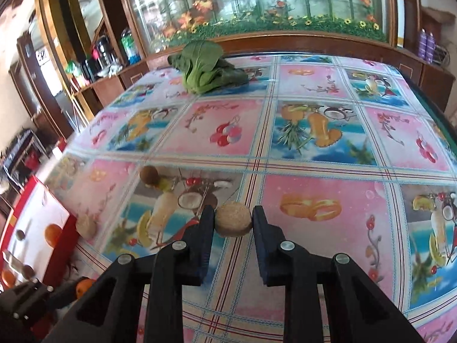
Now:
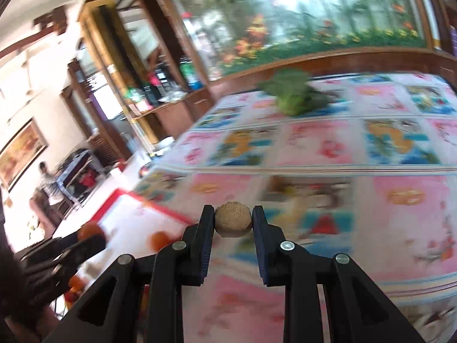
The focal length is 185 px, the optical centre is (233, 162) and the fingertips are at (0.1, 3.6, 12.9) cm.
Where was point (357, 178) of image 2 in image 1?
[246, 175]
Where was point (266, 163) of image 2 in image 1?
[153, 149]
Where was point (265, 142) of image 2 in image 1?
[161, 124]
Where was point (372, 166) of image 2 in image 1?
[272, 161]
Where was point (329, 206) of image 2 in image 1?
[199, 209]
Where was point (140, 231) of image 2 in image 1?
[42, 223]
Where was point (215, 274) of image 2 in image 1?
[90, 272]
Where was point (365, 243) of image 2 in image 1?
[232, 264]
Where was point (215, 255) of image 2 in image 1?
[93, 252]
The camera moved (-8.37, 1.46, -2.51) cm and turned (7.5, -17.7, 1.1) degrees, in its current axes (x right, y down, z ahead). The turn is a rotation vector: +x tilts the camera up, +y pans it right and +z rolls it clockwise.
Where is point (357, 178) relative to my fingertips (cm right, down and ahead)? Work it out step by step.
In image 1: (246, 175)
Lens distortion: too large to triangulate
Depth: about 18.5 cm
Right of the camera: about 14.9 cm
Down from the camera: about 1.9 cm
From the fingertips = (right, down, depth) - fingertips = (14.9, 1.9, 18.5) - (0.1, 3.6, 12.9) = (14.8, -1.7, 5.6) cm
Between the fingers? no
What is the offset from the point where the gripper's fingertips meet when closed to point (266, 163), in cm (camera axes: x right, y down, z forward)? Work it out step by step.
In image 1: (153, 149)
Lens distortion: too large to triangulate
Depth: about 28.2 cm
Right of the camera = (x - centre x) * depth / focal length = (266 - 233) * 28.2 / 185 = 5.0 cm
Down from the camera = (y - centre y) * depth / focal length = (163 - 162) * 28.2 / 185 = 0.2 cm
From the fingertips = (right, down, depth) - fingertips = (5.0, 0.2, 28.2) - (0.1, 3.6, 12.9) = (4.9, -3.4, 15.3) cm
Between the fingers? no
